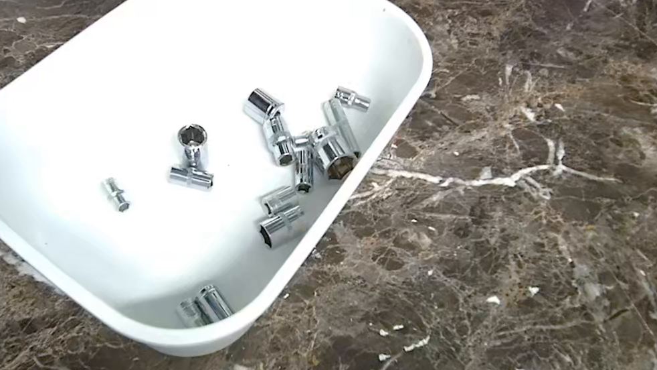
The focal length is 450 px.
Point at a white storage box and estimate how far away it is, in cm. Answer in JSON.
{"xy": [149, 68], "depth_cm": 28.7}
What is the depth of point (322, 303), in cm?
25.9
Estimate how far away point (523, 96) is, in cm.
36.0
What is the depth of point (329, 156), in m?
0.291
